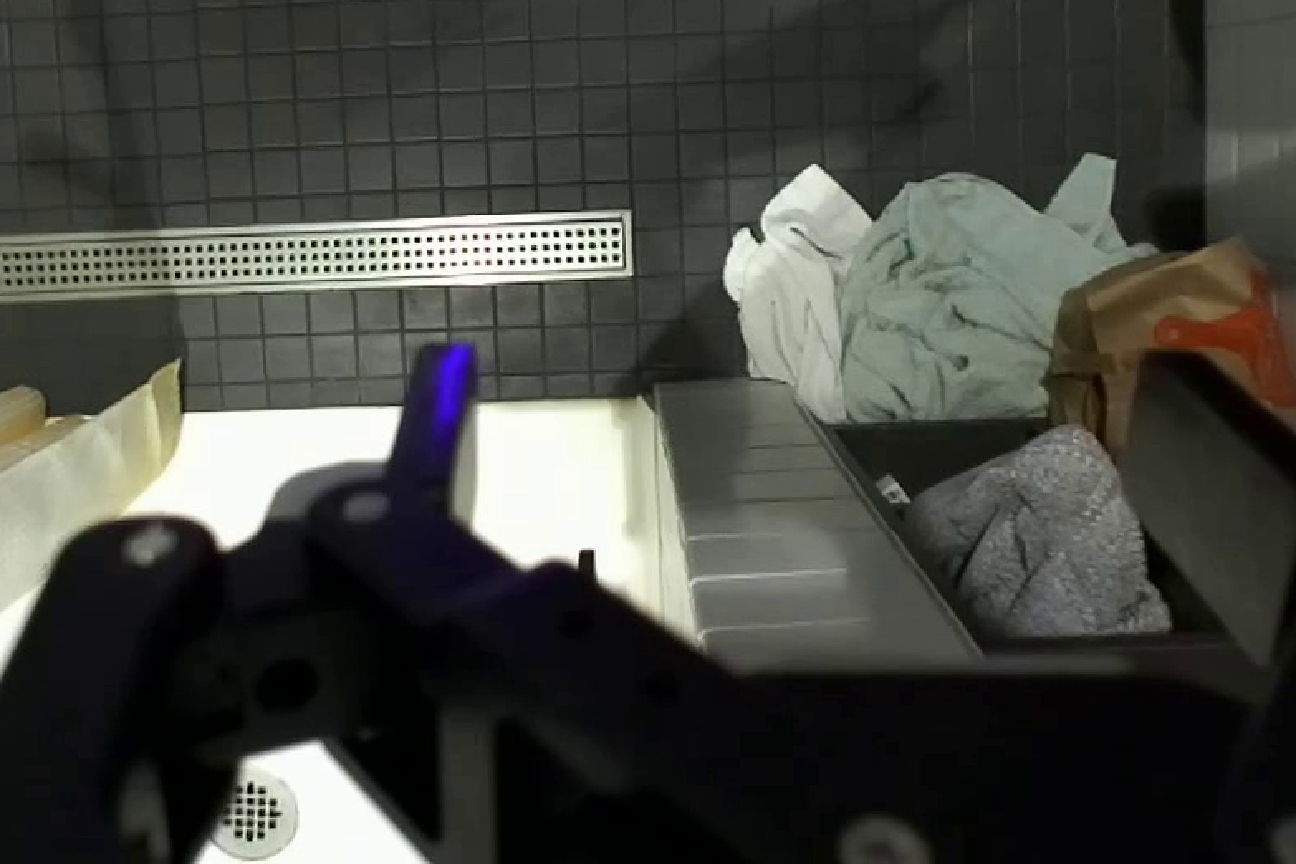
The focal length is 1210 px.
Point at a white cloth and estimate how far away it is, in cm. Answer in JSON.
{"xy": [783, 273], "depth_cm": 131.2}
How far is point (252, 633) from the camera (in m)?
0.110
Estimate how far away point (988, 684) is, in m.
0.095
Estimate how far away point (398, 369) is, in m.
1.372
